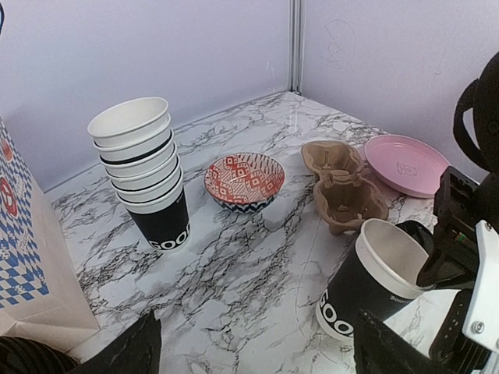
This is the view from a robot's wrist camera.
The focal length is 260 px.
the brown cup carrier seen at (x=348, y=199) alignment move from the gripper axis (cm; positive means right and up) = +15, -9
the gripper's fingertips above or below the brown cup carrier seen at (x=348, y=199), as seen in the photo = below
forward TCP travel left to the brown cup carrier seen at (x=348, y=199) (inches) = 12
